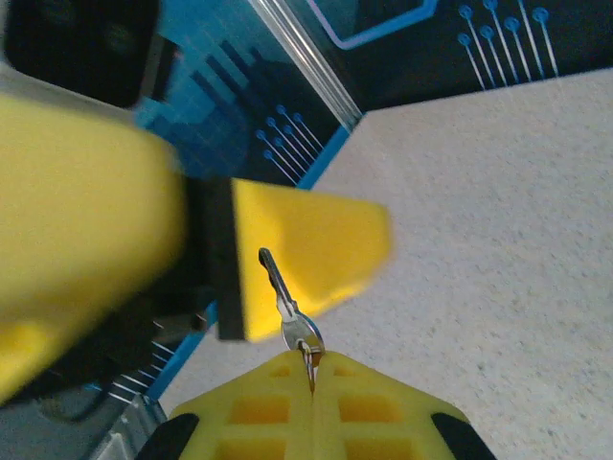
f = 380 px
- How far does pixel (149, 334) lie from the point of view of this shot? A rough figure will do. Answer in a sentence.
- Its depth is about 12 cm.
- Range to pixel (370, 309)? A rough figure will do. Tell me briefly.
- Close to 47 cm.
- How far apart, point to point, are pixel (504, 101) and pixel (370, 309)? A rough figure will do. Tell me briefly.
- About 38 cm apart.
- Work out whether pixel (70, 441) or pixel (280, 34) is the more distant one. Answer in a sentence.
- It's pixel (280, 34).
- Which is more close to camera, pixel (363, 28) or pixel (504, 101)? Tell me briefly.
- Pixel (504, 101), it seems.
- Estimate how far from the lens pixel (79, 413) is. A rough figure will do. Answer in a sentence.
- I'd say 64 cm.
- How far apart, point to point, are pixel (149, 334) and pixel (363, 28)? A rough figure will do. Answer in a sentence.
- My estimate is 71 cm.
